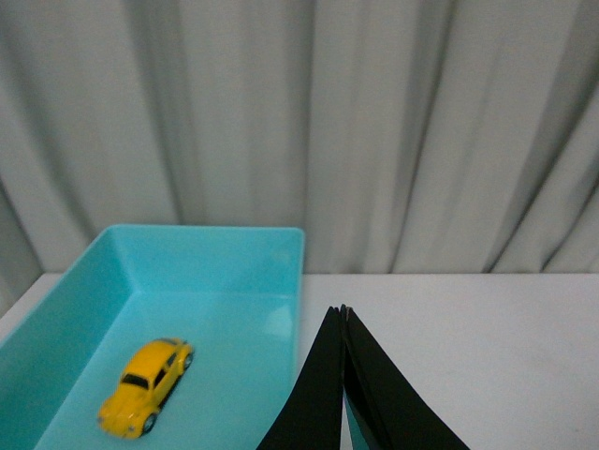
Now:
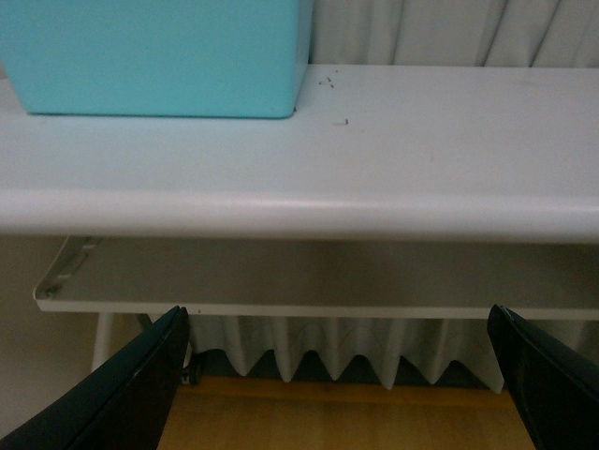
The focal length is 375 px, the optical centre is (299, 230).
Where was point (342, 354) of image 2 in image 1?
hidden
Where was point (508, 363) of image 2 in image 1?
on the gripper
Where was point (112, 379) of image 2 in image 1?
on the gripper
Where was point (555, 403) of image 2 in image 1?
on the gripper
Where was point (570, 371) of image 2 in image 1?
on the gripper
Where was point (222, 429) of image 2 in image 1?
out of view
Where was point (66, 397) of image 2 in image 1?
on the gripper
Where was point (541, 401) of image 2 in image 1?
on the gripper
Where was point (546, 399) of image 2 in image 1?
on the gripper
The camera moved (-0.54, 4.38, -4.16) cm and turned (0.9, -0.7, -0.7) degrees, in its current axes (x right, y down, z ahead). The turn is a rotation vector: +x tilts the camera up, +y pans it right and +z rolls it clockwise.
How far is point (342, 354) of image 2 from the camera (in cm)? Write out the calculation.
Same point in image 1: hidden, so can't triangulate
Estimated depth ~ 85.2 cm
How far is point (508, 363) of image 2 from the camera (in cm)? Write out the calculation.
Same point in image 1: it moves with the camera, so can't triangulate
Estimated depth ~ 9.0 cm
